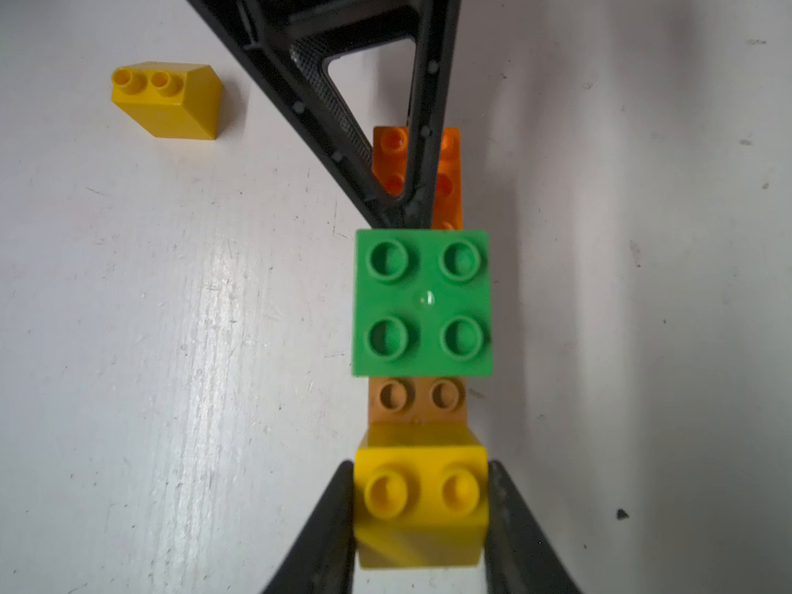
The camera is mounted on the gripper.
Operator: The yellow brick near <422, 503>: nearer than 3 cm to the end effector's fingertips?
Robot: Yep.
